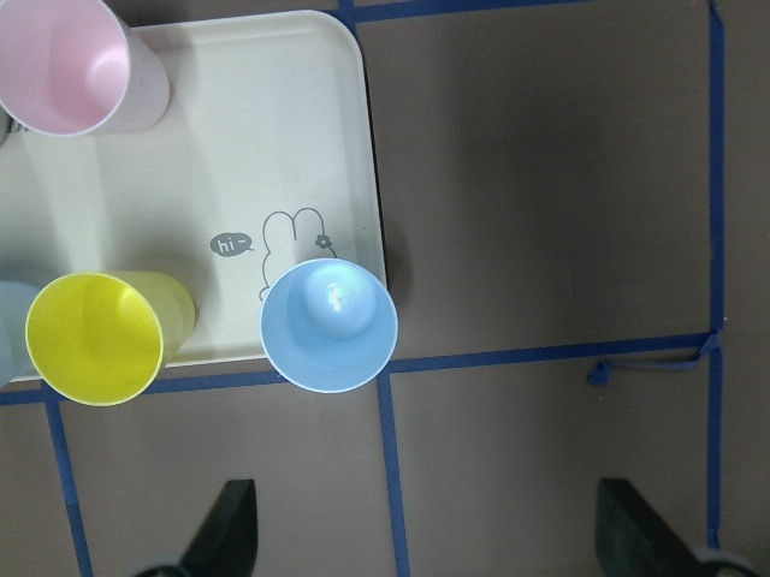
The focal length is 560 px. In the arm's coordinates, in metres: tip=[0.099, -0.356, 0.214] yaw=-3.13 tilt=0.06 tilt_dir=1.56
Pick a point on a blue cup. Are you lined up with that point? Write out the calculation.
Blue cup: pixel (327, 326)
Spot straight below the gripper: (406, 320)
Gap right in the image ≈ -0.053 m
Gap up in the image ≈ 0.000 m
Image right, in the arm's axes = (cos(yaw), sin(yaw)) = (cos(-3.13), sin(-3.13)) = (-1.000, -0.012)
Image up, in the arm's axes = (-sin(yaw), cos(yaw)) = (0.012, -1.000)
Move = gap right × image right + gap up × image up = -0.053 × (-1.000, -0.012) + 0.000 × (0.012, -1.000) = (0.053, 0.001) m
Goal = tip + move = (0.099, -0.356) + (0.053, 0.001) = (0.152, -0.355) m
Length of the move = √(0.053² + 0.001²) = 0.053 m
Lined up (within 0.02 m)? 0.053 ≥ 0.02, so no
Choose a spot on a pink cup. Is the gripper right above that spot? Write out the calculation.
Pink cup: pixel (63, 63)
Spot straight below the gripper: (406, 320)
Gap right in the image ≈ -0.197 m
Gap up in the image ≈ 0.161 m
Image right, in the arm's axes = (cos(yaw), sin(yaw)) = (cos(-3.13), sin(-3.13)) = (-1.000, -0.012)
Image up, in the arm's axes = (-sin(yaw), cos(yaw)) = (0.012, -1.000)
Move = gap right × image right + gap up × image up = -0.197 × (-1.000, -0.012) + 0.161 × (0.012, -1.000) = (0.199, -0.159) m
Goal = tip + move = (0.099, -0.356) + (0.199, -0.159) = (0.298, -0.515) m
Length of the move = √(0.199² + (-0.159)²) = 0.255 m
Lined up (within 0.02 m)? 0.255 ≥ 0.02, so no
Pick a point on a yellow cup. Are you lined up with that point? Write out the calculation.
Yellow cup: pixel (94, 338)
Spot straight below the gripper: (406, 320)
Gap right in the image ≈ -0.196 m
Gap up in the image ≈ -0.003 m
Image right, in the arm's axes = (cos(yaw), sin(yaw)) = (cos(-3.13), sin(-3.13)) = (-1.000, -0.012)
Image up, in the arm's axes = (-sin(yaw), cos(yaw)) = (0.012, -1.000)
Move = gap right × image right + gap up × image up = -0.196 × (-1.000, -0.012) + (-0.003) × (0.012, -1.000) = (0.196, 0.005) m
Goal = tip + move = (0.099, -0.356) + (0.196, 0.005) = (0.295, -0.351) m
Length of the move = √(0.196² + 0.005²) = 0.196 m
Lined up (within 0.02 m)? 0.196 ≥ 0.02, so no
